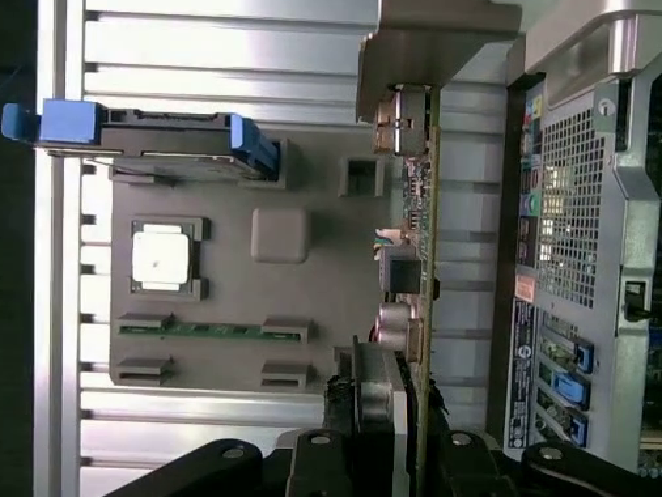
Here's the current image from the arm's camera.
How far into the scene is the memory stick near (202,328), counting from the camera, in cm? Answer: 39.9 cm.
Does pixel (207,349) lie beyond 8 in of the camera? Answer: Yes.
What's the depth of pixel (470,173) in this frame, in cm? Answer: 40.6 cm.
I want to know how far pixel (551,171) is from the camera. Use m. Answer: 0.331 m.
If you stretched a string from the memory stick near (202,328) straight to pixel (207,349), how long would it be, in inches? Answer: 0.9 in.
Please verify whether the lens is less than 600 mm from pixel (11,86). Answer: No.
